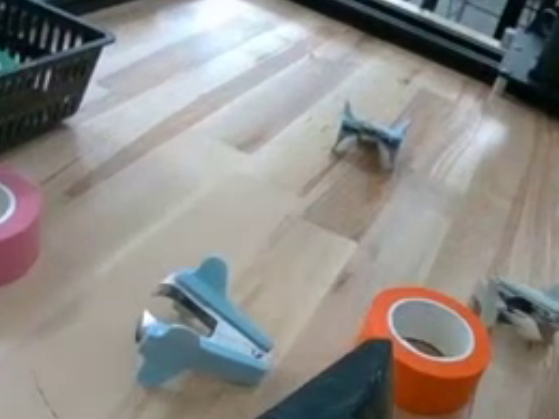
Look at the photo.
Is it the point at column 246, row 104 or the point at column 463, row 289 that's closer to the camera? point at column 463, row 289
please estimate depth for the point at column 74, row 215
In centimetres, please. 38.1
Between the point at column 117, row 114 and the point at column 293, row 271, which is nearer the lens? point at column 293, row 271
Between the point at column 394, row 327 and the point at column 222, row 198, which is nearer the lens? point at column 394, row 327
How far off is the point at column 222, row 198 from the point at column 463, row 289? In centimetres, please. 14.9
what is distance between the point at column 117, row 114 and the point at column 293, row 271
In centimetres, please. 17.1
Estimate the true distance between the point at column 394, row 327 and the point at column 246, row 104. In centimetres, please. 25.9
